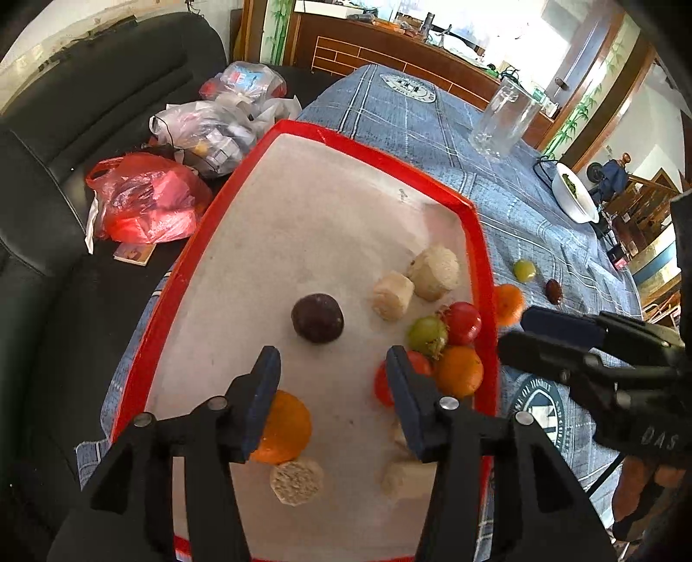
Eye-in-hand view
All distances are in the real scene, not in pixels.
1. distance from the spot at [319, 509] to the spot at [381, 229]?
~203 mm
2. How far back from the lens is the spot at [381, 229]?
Roughly 209 mm.
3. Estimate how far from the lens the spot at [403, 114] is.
The camera is 348 mm from the spot at [403, 114].
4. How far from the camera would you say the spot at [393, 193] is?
It's 236 mm away.
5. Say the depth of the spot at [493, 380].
Its depth is about 149 mm.
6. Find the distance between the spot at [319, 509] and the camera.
Depth: 108 mm.
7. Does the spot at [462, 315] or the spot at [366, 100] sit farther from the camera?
It would be the spot at [366, 100].
